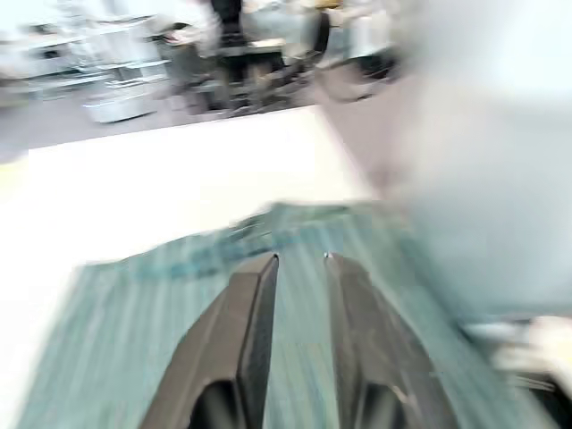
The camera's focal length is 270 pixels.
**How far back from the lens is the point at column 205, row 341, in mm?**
Around 61 mm.

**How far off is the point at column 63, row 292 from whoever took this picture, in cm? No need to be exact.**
It's about 33 cm away.

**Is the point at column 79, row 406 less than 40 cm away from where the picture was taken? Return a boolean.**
True

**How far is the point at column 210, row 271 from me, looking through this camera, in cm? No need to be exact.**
Depth: 32 cm.

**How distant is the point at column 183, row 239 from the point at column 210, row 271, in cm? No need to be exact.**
It's about 8 cm.

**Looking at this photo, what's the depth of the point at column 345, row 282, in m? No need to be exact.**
The camera is 0.07 m from the point at column 345, row 282.

